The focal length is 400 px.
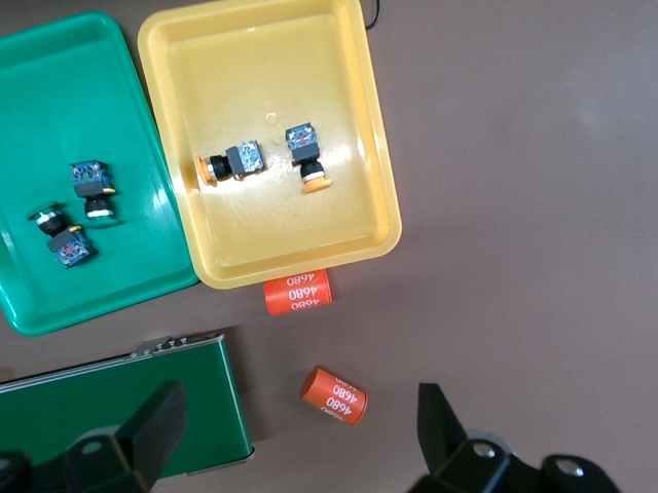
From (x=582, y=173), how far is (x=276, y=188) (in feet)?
1.364

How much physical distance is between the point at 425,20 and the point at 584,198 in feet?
1.057

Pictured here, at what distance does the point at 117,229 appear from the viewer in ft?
1.659

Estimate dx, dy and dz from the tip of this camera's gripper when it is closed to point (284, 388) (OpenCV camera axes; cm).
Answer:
(-5.4, 13.3, 38.1)

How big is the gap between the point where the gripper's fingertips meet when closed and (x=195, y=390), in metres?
0.355

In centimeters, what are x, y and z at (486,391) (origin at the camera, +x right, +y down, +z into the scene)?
(22.2, 20.6, 56.7)

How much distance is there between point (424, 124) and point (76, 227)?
454mm

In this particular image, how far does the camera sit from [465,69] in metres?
0.512

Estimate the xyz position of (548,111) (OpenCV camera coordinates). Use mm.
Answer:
(289, -183, 526)

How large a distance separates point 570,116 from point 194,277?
0.537 m

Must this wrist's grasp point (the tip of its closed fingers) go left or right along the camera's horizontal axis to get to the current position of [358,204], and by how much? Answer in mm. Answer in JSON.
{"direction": "right", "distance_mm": 46}

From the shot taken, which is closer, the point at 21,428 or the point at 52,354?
the point at 21,428

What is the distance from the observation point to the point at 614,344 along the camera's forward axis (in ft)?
1.876

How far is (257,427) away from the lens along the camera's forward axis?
54.8cm

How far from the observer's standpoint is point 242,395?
54.2 cm

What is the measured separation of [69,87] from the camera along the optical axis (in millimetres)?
481

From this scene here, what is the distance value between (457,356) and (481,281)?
11.1 cm

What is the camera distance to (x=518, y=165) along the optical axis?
1.743ft

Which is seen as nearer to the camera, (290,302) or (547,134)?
(290,302)

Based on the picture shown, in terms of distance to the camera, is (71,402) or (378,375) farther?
(378,375)

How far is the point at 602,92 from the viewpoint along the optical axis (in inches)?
20.78

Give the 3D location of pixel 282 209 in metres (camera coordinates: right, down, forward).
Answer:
(-0.064, -0.051, 0.517)

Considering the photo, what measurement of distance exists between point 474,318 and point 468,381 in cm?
9.2

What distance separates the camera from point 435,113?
0.515 metres

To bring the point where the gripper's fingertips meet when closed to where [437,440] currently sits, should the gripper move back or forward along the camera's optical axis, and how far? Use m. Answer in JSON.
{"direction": "back", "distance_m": 0.045}
